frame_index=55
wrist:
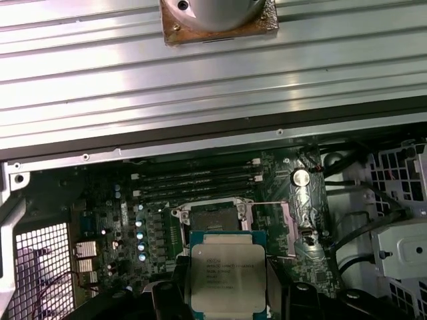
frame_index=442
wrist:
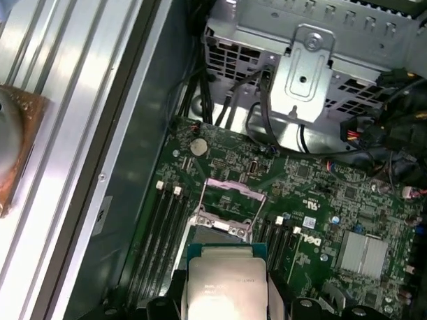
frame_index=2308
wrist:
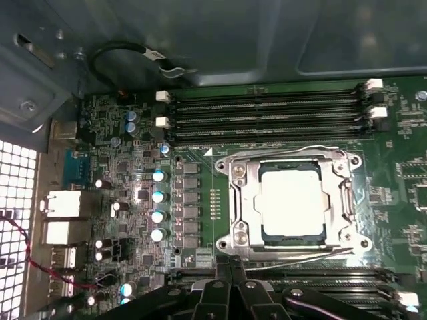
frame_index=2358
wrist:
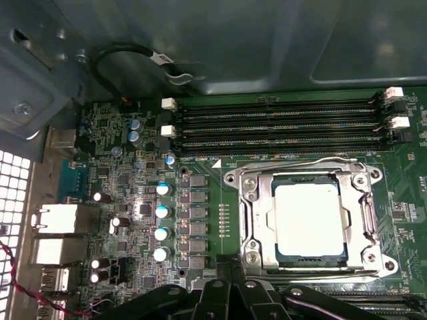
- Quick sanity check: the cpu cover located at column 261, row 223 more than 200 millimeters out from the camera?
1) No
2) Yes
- 1
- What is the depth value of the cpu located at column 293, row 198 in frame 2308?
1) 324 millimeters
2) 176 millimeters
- 2
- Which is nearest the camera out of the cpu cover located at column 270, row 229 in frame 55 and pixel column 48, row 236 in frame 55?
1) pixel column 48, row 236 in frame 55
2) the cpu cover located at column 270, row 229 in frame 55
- 1
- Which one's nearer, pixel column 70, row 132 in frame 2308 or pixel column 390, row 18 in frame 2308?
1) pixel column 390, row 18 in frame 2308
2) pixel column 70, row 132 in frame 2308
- 1
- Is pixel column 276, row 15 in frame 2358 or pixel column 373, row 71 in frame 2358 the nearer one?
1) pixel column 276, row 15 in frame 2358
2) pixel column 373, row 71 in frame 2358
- 1
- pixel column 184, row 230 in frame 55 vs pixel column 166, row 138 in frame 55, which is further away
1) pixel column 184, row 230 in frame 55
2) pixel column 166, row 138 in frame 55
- 1
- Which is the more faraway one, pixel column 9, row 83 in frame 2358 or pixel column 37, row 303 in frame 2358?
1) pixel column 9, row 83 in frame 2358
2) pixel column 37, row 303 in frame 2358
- 2
